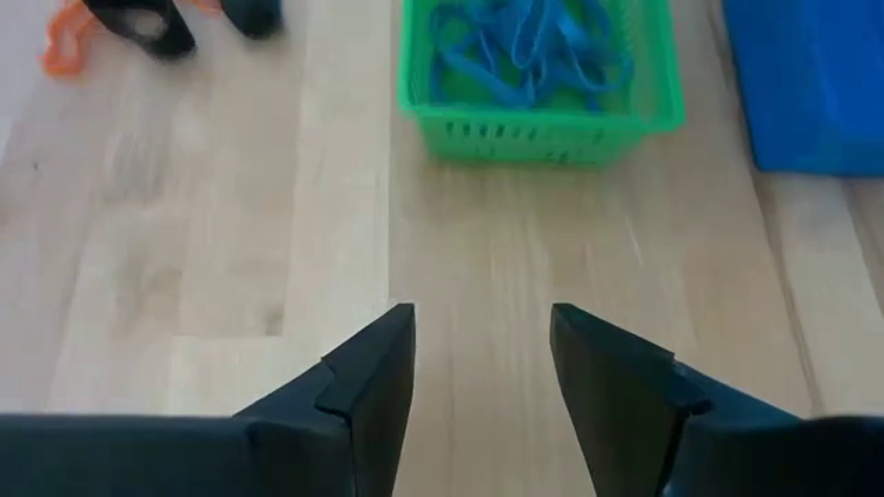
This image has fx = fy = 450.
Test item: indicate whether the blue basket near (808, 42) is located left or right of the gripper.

right

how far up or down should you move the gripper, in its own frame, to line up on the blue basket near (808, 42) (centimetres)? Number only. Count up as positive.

7.5

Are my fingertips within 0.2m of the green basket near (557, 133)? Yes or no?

yes

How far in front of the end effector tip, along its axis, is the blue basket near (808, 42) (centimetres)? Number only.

11.1

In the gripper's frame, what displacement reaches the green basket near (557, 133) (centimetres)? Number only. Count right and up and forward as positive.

[3.4, 3.9, 8.9]

